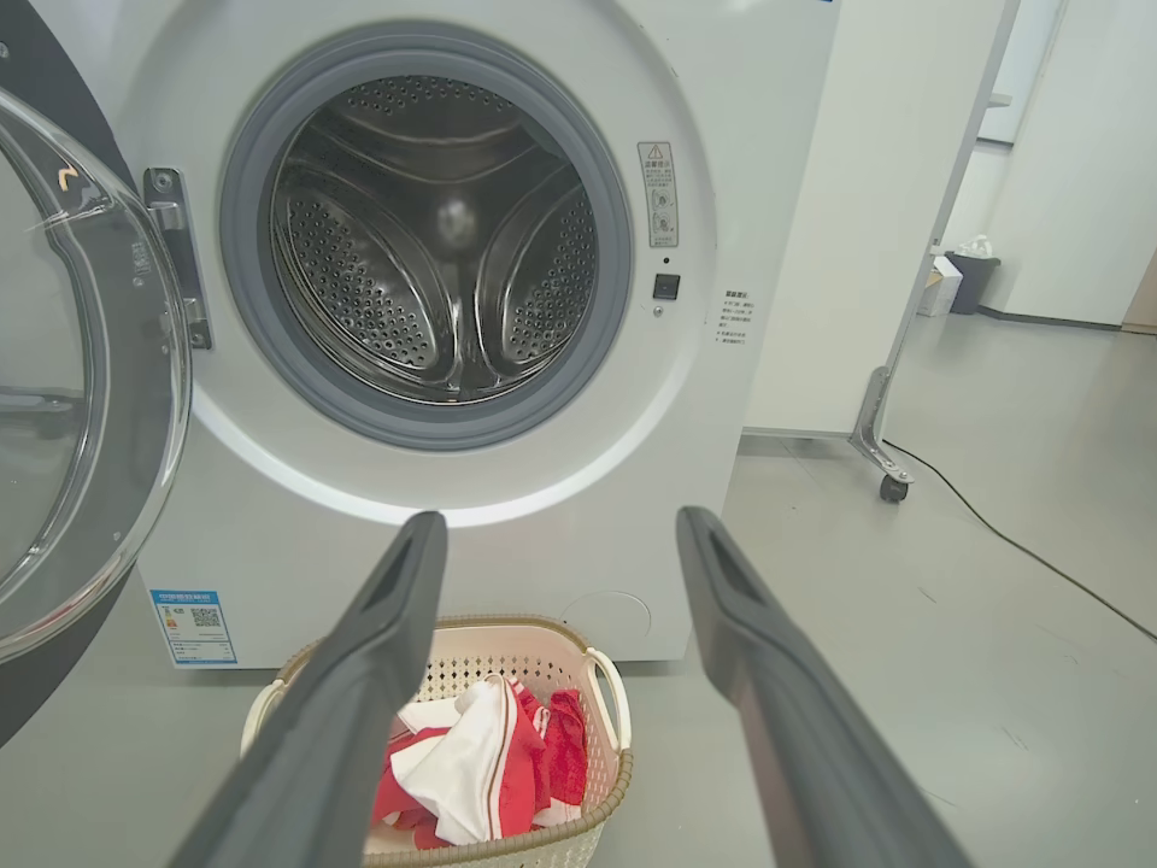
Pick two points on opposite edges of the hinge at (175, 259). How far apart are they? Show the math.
Real size ~ 13.3 cm
Endpoints: (159, 168), (192, 348)
Size in pixels = sqrt((192 - 159)**2 + (348 - 168)**2) = 183 px
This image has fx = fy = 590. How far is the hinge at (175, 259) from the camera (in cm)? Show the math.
Depth = focal length * real size / size in pixels = 590 * 13.3 / 183 = 42.9 cm
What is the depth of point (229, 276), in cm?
44.3
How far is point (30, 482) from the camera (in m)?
0.310
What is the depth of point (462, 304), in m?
0.791
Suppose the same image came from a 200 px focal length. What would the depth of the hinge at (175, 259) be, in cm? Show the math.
Depth = focal length * real size / size in pixels = 200 * 13.3 / 183 = 14.5 cm
